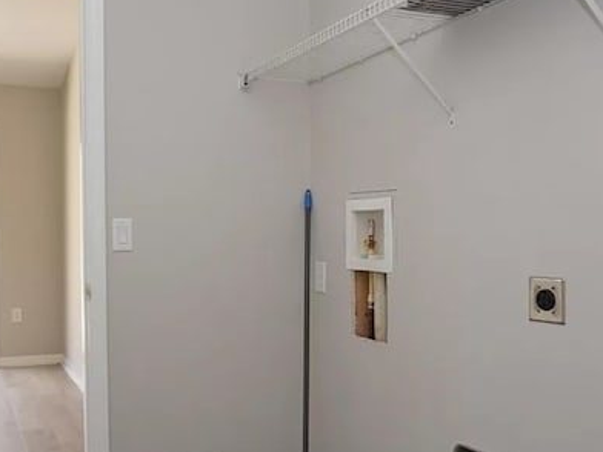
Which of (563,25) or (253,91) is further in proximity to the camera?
(253,91)

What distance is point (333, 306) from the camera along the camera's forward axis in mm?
2548

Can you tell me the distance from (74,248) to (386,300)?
11.8 feet

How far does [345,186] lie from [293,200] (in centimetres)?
29

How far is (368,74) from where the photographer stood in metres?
2.34

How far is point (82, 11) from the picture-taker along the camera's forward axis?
7.77 feet

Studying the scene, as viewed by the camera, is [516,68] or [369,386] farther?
[369,386]

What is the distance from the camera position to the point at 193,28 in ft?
8.29

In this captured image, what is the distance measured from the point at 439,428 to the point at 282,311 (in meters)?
0.85

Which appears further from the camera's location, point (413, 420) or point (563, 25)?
point (413, 420)

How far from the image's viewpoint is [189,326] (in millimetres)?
2509

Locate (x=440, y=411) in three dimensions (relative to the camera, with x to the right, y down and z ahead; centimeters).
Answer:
(41, 55, 202)

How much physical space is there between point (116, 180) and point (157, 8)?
2.12 ft

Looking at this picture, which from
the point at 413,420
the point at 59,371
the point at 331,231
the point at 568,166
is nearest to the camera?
the point at 568,166

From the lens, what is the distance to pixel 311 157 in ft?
8.89

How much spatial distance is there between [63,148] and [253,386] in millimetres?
3797

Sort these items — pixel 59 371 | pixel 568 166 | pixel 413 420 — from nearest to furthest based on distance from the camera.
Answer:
1. pixel 568 166
2. pixel 413 420
3. pixel 59 371

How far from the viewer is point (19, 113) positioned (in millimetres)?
5665

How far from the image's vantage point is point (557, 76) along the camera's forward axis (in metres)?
1.64

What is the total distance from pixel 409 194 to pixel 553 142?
556 millimetres

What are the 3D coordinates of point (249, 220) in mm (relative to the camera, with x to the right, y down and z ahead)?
(-199, -20, 2612)

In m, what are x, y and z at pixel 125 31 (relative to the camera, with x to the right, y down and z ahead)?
(-0.62, -0.69, 2.40)

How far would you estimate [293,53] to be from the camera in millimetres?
2244
